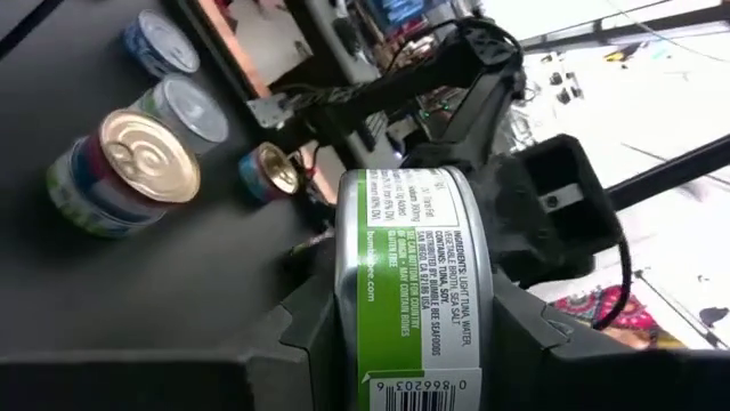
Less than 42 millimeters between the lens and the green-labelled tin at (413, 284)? nope
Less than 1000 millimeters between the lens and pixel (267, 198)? yep
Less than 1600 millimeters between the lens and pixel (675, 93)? nope
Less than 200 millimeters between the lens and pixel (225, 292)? nope
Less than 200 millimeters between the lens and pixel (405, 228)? yep
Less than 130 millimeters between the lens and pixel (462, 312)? yep
